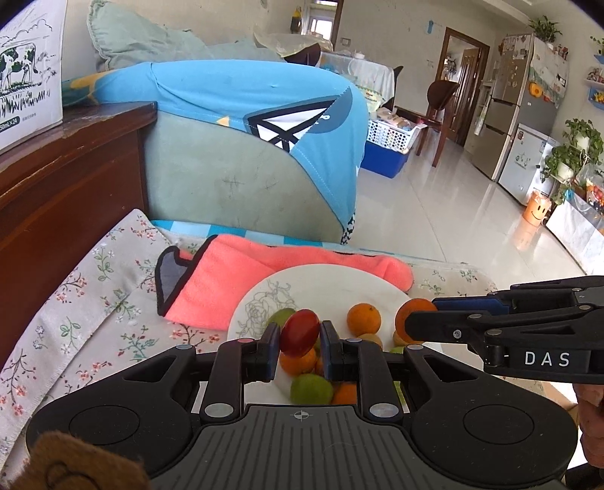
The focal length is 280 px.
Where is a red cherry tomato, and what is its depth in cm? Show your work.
Position in the image: (301, 329)
Edges: (283, 326), (316, 340)
Span in the image = √((316 − 283)² + (340 − 326)²) = 36 px
Physical span ≈ 1.7 cm
Depth = focal length × physical span ÷ span in the image = 280 × 1.7 ÷ 36 = 13.2 cm
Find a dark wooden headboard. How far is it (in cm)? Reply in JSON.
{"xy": [72, 181], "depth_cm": 21.0}
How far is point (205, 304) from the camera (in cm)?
25.6
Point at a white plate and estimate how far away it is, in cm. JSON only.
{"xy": [328, 290], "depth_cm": 29.8}
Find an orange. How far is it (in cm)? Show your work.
Position in the image: (363, 319)
Edges: (360, 303), (366, 333)
Span in the image = √((366 − 360)² + (333 − 303)²) = 31 px
Physical span ≈ 2.9 cm
Depth = focal length × physical span ÷ span in the image = 280 × 2.9 ÷ 31 = 26.2 cm
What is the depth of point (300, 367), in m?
0.21
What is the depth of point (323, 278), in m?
0.30
